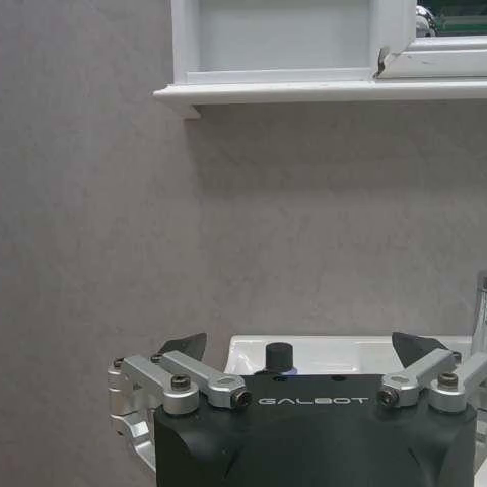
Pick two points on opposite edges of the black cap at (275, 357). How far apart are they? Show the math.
Physical size ≈ 3.2 cm
Edges: (266, 357), (292, 357)
Size in pixels = 292 − 266 = 26 px
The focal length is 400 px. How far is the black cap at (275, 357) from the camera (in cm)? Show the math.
Depth = focal length × physical size ÷ size in pixels = 400 × 3.2 ÷ 26 = 49.2 cm
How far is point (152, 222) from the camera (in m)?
0.679
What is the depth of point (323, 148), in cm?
64.6
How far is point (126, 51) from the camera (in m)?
0.649
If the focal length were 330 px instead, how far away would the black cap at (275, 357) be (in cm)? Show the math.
Depth = focal length × physical size ÷ size in pixels = 330 × 3.2 ÷ 26 = 40.6 cm
